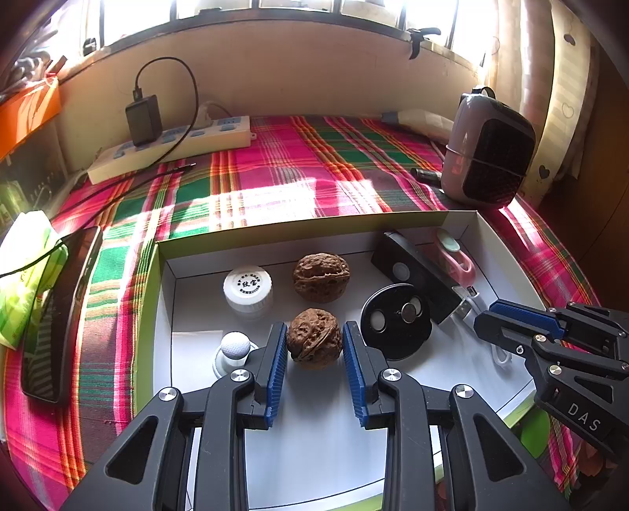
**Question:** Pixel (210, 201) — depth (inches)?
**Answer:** 7.9in

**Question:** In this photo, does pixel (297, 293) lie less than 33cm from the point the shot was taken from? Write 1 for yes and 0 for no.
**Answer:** 1

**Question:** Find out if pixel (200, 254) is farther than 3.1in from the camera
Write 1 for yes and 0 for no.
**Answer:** 1

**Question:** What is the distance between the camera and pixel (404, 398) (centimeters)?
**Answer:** 6.5cm

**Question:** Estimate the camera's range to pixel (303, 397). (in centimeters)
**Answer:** 11.0cm

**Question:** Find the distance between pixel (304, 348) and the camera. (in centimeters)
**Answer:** 10.4cm

